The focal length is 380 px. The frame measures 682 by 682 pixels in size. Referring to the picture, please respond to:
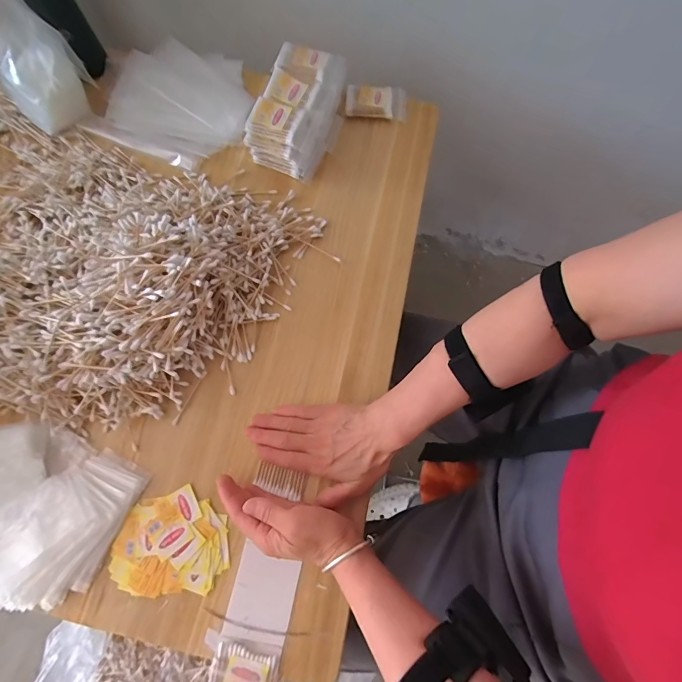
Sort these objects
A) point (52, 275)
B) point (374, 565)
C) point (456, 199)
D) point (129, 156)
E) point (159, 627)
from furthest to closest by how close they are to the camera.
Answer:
1. point (456, 199)
2. point (129, 156)
3. point (52, 275)
4. point (159, 627)
5. point (374, 565)

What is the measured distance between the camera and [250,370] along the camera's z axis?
444mm

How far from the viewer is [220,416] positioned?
1.397 ft

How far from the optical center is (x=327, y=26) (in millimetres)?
577

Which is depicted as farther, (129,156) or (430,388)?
(129,156)

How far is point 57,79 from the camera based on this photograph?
494 mm

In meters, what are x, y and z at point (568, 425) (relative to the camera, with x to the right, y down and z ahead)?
(0.196, 0.072, 0.325)

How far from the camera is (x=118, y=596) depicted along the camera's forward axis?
14.53 inches

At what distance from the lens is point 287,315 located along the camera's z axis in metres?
0.462

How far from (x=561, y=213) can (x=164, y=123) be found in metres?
0.666

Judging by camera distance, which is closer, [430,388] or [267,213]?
[430,388]

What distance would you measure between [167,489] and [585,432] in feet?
1.323

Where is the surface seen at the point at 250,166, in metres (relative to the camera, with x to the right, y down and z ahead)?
(-0.127, -0.246, 0.532)

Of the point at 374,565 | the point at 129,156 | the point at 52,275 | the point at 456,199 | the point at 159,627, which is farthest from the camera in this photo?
the point at 456,199

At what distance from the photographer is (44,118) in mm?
517

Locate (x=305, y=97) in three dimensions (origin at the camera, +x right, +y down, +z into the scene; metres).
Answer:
(-0.047, -0.319, 0.493)

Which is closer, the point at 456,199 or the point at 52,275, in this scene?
the point at 52,275

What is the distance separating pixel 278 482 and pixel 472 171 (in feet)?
1.980

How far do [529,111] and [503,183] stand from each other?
0.174 metres

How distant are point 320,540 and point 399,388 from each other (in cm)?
15.3

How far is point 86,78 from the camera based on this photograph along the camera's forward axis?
1.760 ft

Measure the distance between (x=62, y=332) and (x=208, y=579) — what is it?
29.6cm

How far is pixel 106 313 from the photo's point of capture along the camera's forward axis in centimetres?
39.6
